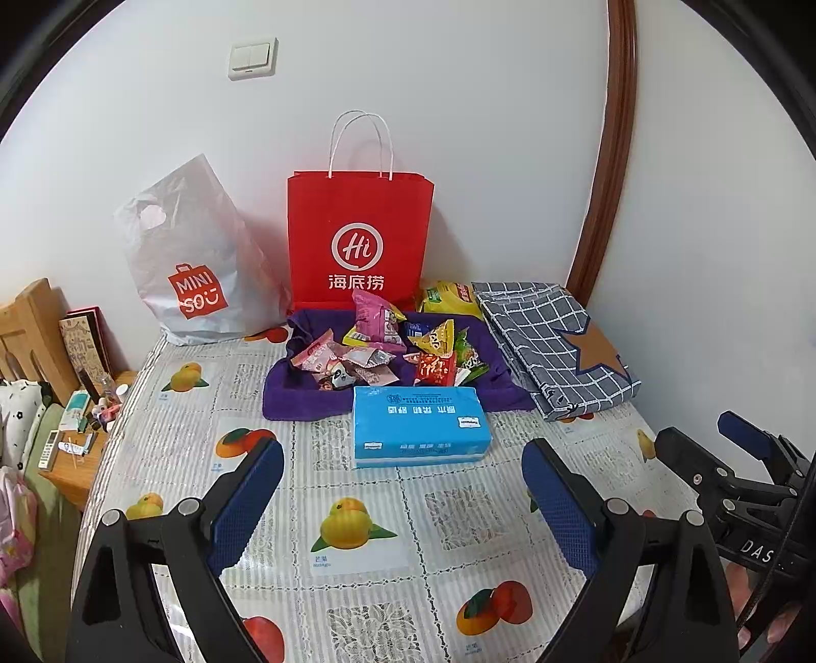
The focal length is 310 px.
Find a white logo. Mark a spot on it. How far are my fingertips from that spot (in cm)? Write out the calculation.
Where the fingertips would meet: at (402, 436), depth ≈ 13.1 cm
White logo: at (358, 247), depth ≈ 49.2 cm
Forward = object depth − fingertip depth = 49.2 − 13.1 = 36.1 cm
Right of the fingertips ≈ -7.3 cm
Down from the fingertips ≈ -21.1 cm
Distance = √(forward² + right² + down²) = √(36.1² + (-7.3)² + (-21.1)²) = 42.4 cm
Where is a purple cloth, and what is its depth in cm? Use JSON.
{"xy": [293, 397], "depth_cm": 38.1}
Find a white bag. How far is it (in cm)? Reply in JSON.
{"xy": [199, 270], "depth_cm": 39.9}
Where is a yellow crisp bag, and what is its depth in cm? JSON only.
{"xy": [443, 298], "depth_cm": 61.1}
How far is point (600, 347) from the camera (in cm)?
55.3
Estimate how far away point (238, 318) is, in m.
0.48
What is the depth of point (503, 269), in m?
0.71
